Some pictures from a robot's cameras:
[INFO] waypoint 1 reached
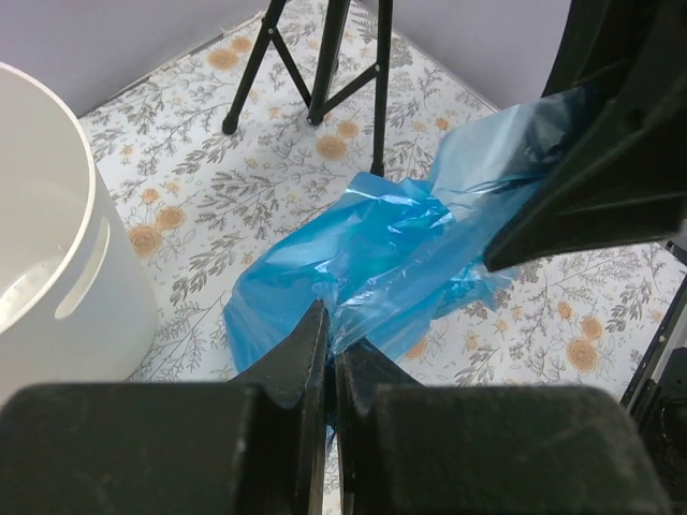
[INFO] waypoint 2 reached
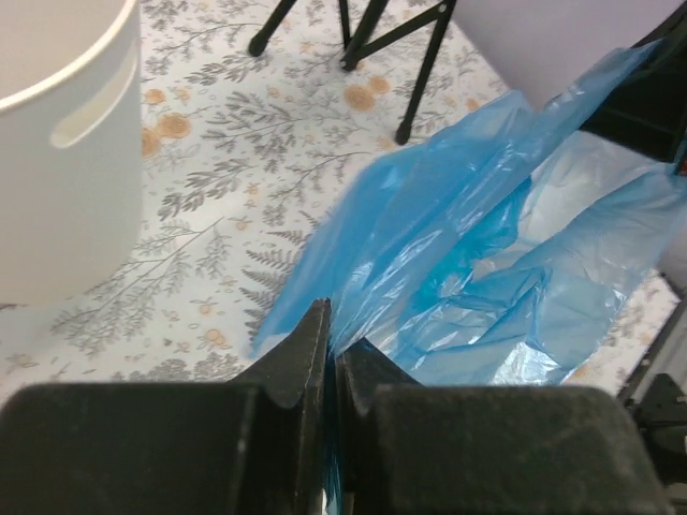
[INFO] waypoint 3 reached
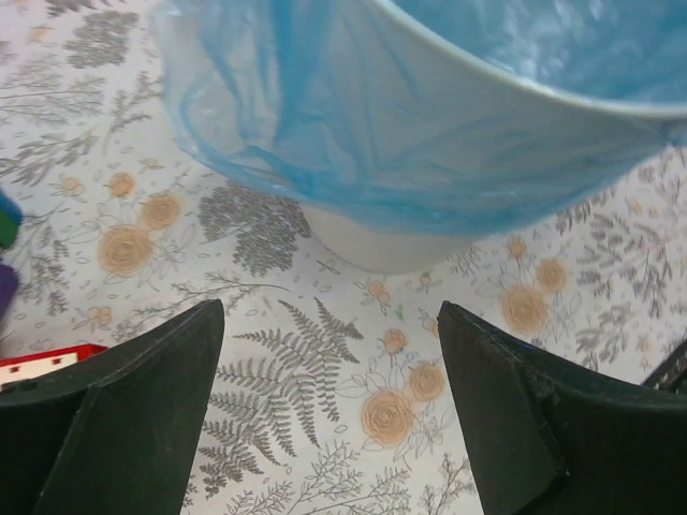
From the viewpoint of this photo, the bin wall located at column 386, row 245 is 0.29 meters away.
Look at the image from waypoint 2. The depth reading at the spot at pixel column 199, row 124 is 0.43 meters.
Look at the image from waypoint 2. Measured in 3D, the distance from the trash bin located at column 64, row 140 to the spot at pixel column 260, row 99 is 0.32 meters.
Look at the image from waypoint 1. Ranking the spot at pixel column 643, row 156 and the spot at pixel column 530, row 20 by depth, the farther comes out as the spot at pixel column 530, row 20.
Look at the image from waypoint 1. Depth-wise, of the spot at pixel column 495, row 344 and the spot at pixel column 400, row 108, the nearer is the spot at pixel column 495, row 344.
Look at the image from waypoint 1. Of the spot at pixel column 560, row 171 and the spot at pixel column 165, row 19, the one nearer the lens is the spot at pixel column 560, row 171.
